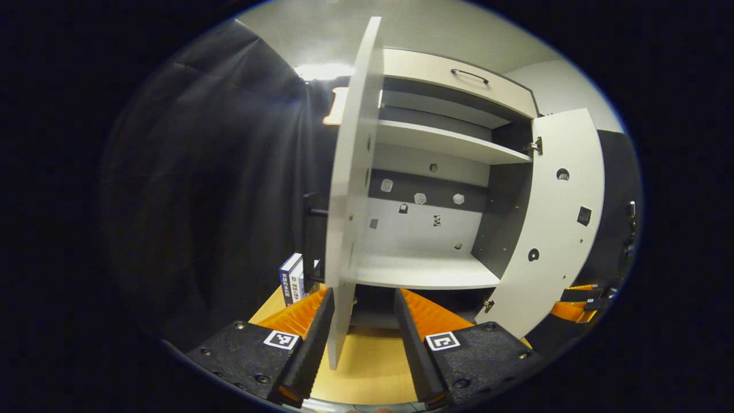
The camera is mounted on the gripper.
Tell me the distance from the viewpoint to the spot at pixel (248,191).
724 mm.
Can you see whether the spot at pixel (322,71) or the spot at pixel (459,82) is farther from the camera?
The spot at pixel (322,71).
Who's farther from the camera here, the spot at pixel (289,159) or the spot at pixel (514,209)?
The spot at pixel (289,159).
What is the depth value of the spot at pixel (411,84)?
378 mm.
